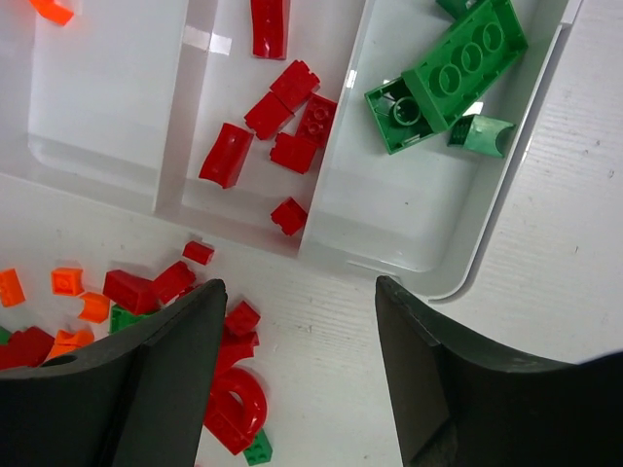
If a pan meant to centre the small green studded brick @ (479, 133) went the wrong way, which edge of the view would the small green studded brick @ (479, 133) drift toward, left or right?

right

If this photo were printed on thin paper and viewed from the front, which side would the small green studded brick @ (479, 133) be on, right or left?

right

The small orange brick @ (65, 277) should sit in the middle of the final image. Trimming is not allowed, only adding canvas: which side, right or left?

left

